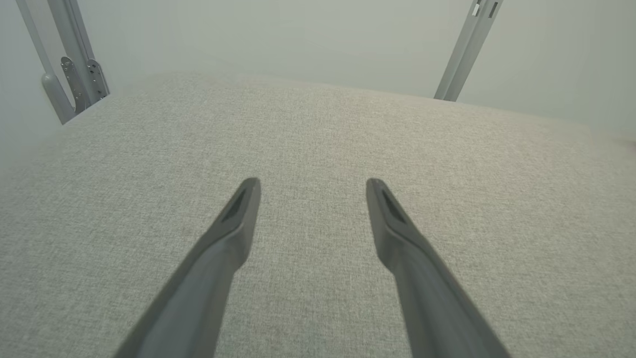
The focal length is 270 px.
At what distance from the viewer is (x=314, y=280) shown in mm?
180

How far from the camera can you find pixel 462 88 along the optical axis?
76.7 centimetres

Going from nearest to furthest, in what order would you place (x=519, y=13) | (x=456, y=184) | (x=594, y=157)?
(x=456, y=184), (x=594, y=157), (x=519, y=13)

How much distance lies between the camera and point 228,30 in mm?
673

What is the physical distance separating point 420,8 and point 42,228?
773 millimetres

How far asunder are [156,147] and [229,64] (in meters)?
0.558

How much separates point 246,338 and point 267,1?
0.710 m

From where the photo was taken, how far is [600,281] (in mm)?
206

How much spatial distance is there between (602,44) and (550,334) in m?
0.888

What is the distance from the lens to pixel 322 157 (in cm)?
27.0

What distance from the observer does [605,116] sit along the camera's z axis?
0.806 meters

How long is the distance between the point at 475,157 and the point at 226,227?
30.3cm

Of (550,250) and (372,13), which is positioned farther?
(372,13)

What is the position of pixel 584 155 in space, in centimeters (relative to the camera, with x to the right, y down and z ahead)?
(34.5, -3.0, 35.1)

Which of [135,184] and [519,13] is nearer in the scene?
[135,184]

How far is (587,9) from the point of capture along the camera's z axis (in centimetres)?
62.7

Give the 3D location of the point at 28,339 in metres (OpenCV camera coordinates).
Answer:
(-0.158, 0.088, 0.132)

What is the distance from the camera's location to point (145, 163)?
0.777 ft

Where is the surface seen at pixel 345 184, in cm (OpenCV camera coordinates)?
(2.5, 0.5, 24.5)

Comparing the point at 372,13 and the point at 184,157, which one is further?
the point at 372,13

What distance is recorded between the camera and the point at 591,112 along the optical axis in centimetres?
79.9

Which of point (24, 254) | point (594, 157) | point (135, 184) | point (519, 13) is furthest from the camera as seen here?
point (519, 13)

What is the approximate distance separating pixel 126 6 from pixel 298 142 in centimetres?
70.2
